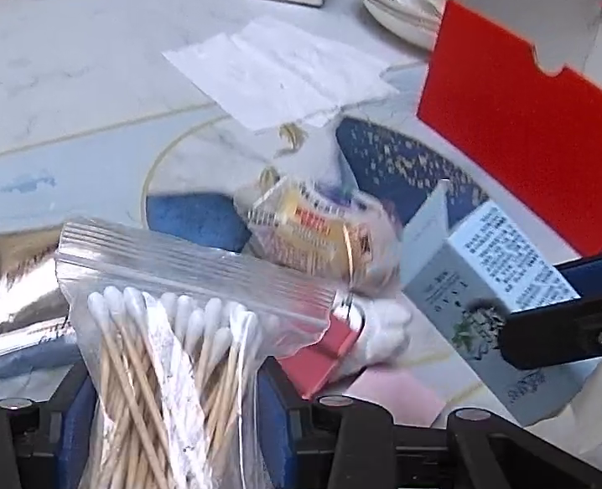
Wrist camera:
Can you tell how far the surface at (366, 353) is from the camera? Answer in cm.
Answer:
29.4 cm
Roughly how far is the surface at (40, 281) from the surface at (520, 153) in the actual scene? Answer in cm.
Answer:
34.6 cm
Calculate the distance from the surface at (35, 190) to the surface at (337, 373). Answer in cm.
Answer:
22.0 cm
